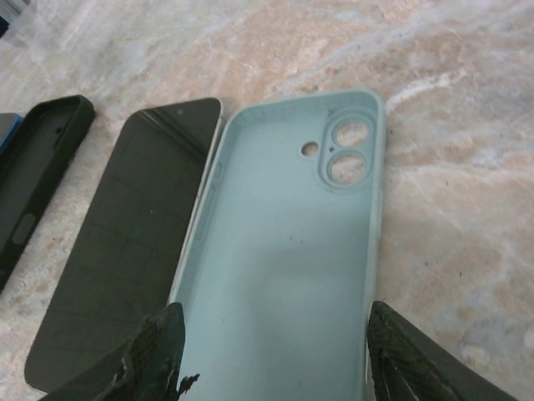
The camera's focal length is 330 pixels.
Tell me whether the jaws would still fall short of the light teal case at column 275, row 280 once pushed 2.6in along their axis. Yes or no?

No

Left or right: where is the black case at column 37, row 154 relative to the jaws?

left

fingers to the dark phone at column 115, row 281 how far
Use inches. No need to be exact.

3in away.

How far must the end effector move forward until its tips are level with the black case at column 37, row 154 in inches? No need to be exact.

About 6in, forward only.

